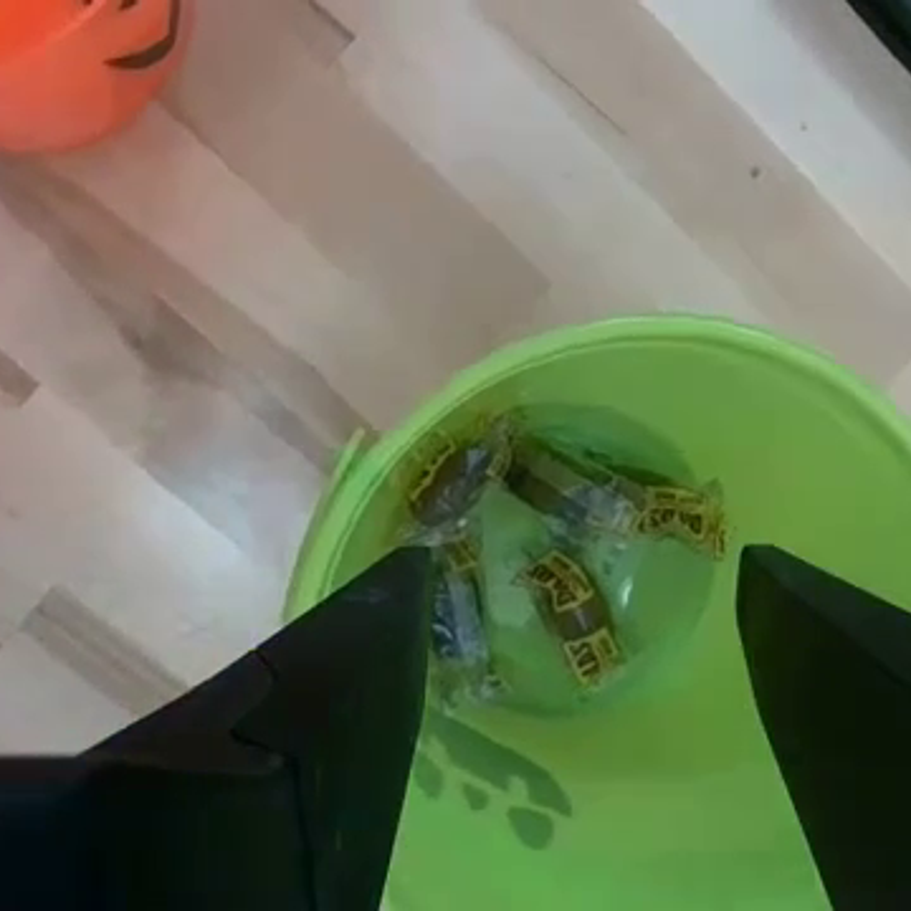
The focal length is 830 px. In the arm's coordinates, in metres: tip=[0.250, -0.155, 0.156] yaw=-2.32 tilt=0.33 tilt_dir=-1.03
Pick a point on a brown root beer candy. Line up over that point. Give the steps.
Brown root beer candy: pixel (563, 585)
Going straight down, the gripper lands at: (516, 494)
Gap right in the picture ≈ 0.016 m
Gap up in the picture ≈ -0.030 m
Picture right, in the arm's axes = (cos(yaw), sin(yaw)) = (cos(-2.32), sin(-2.32)) = (-0.681, -0.732)
Picture up, in the arm's axes = (-sin(yaw), cos(yaw)) = (0.732, -0.681)
Move = gap right × picture right + gap up × picture up = 0.016 × (-0.681, -0.732) + (-0.030) × (0.732, -0.681) = (-0.033, 0.009) m
Goal = tip + move = (0.250, -0.155) + (-0.033, 0.009) = (0.217, -0.146) m
Length of the move = √((-0.033)² + 0.009²) = 0.034 m
Lined up to begin with (within 0.02 m)? 0.034 ≥ 0.02, so no
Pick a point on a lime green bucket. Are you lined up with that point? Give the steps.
Lime green bucket: pixel (608, 808)
Going straight down, the gripper lands at: (516, 494)
Gap right in the picture ≈ 0.023 m
Gap up in the picture ≈ -0.084 m
Picture right, in the arm's axes = (cos(yaw), sin(yaw)) = (cos(-2.32), sin(-2.32)) = (-0.681, -0.732)
Picture up, in the arm's axes = (-sin(yaw), cos(yaw)) = (0.732, -0.681)
Move = gap right × picture right + gap up × picture up = 0.023 × (-0.681, -0.732) + (-0.084) × (0.732, -0.681) = (-0.077, 0.040) m
Goal = tip + move = (0.250, -0.155) + (-0.077, 0.040) = (0.173, -0.115) m
Length of the move = √((-0.077)² + 0.040²) = 0.087 m
Lined up (within 0.02 m)? 0.087 ≥ 0.02, so no
